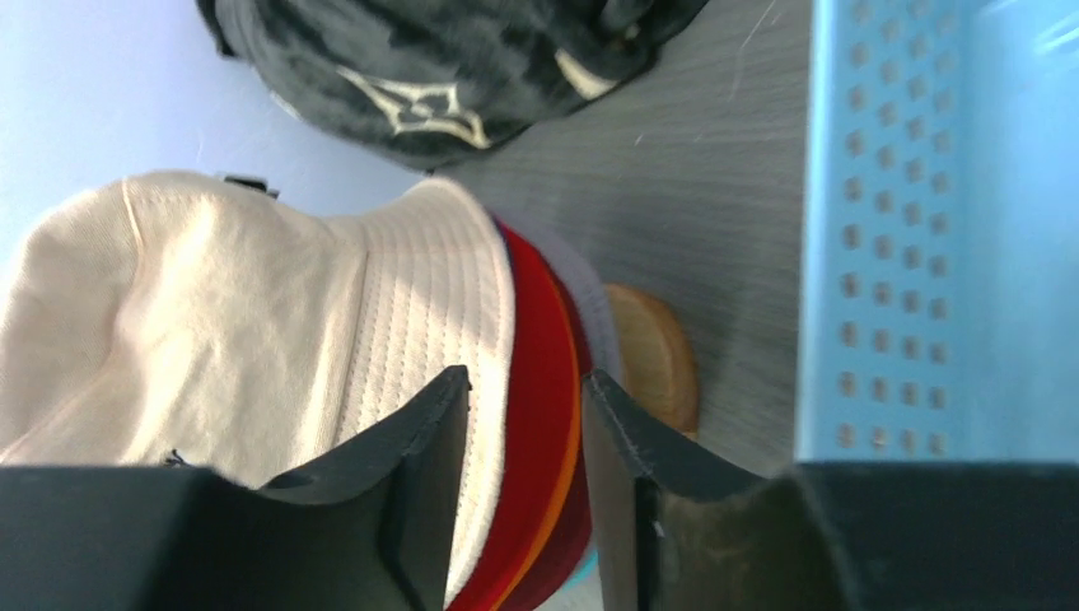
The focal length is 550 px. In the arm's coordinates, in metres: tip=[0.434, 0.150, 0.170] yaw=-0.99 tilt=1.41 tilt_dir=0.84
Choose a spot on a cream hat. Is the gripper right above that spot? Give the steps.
Cream hat: at (227, 325)
Going straight down, the gripper lands at: (845, 432)
Offset right in the picture ≈ -0.068 m
Offset up in the picture ≈ 0.023 m
Picture right, in the arm's axes = (cos(yaw), sin(yaw)) = (cos(-0.99), sin(-0.99)) = (0.549, -0.836)
Picture up, in the arm's axes = (-sin(yaw), cos(yaw)) = (0.836, 0.549)
Move = offset right · picture right + offset up · picture up = -0.068 · (0.549, -0.836) + 0.023 · (0.836, 0.549) = (-0.018, 0.069) m
New position = tip + move = (0.434, 0.150) + (-0.018, 0.069) = (0.416, 0.219) m
Length of the move = √((-0.018)² + 0.069²) = 0.071 m
Lined up (within 0.02 m)? 0.071 ≥ 0.02, so no
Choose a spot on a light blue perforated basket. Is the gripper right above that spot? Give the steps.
Light blue perforated basket: at (938, 359)
Going straight down, the gripper lands at: (845, 432)
Offset right in the picture ≈ 0.049 m
Offset up in the picture ≈ 0.014 m
Picture right, in the arm's axes = (cos(yaw), sin(yaw)) = (cos(-0.99), sin(-0.99)) = (0.549, -0.836)
Picture up, in the arm's axes = (-sin(yaw), cos(yaw)) = (0.836, 0.549)
Move = offset right · picture right + offset up · picture up = 0.049 · (0.549, -0.836) + 0.014 · (0.836, 0.549) = (0.039, -0.033) m
New position = tip + move = (0.434, 0.150) + (0.039, -0.033) = (0.473, 0.117) m
Length of the move = √(0.039² + (-0.033)²) = 0.051 m
Lined up (within 0.02 m)? 0.051 ≥ 0.02, so no
